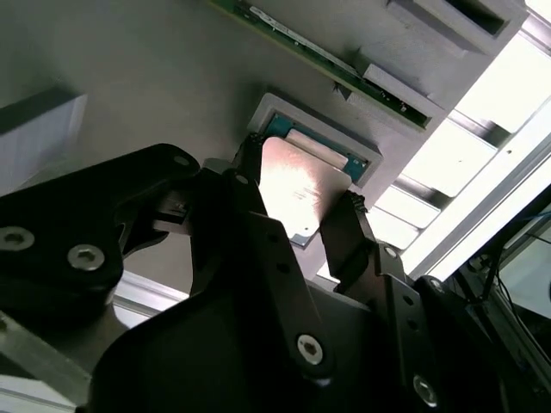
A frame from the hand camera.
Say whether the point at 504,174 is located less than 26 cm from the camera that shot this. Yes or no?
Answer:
yes
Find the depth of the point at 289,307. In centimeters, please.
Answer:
around 6.9 cm
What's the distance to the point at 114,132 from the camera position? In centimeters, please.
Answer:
around 15.6 cm
